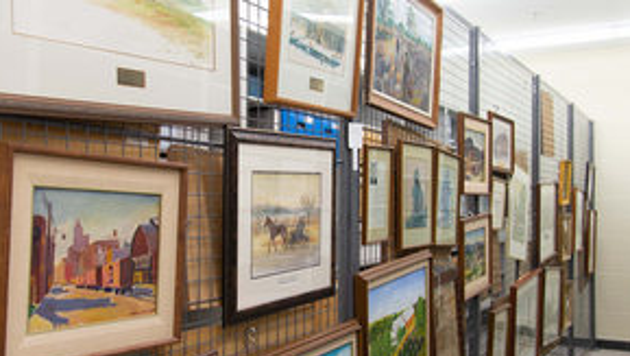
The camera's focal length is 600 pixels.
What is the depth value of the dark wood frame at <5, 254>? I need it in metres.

1.106 metres

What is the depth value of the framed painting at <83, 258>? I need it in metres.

1.230 metres

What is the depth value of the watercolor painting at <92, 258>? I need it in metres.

1.242 metres

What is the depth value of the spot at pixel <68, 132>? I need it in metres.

1.258 metres

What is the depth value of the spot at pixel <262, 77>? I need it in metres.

1.728 metres

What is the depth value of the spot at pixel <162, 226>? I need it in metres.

1.362 metres

